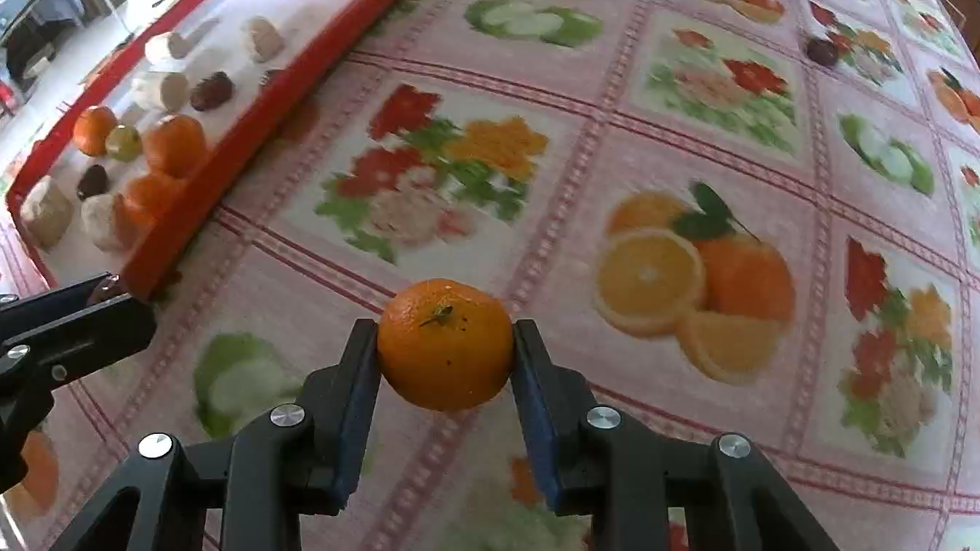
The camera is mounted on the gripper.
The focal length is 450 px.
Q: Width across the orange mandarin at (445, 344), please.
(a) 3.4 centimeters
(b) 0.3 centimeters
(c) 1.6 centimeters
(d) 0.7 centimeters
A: a
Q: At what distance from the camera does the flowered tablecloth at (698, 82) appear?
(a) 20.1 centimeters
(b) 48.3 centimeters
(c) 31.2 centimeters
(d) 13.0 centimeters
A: a
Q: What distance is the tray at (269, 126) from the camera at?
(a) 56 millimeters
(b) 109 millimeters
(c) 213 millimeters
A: c
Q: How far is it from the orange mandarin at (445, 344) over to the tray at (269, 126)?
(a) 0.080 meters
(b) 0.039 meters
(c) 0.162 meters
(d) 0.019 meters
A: c
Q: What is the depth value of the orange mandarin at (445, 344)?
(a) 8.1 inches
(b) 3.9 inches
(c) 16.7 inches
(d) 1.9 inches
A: b
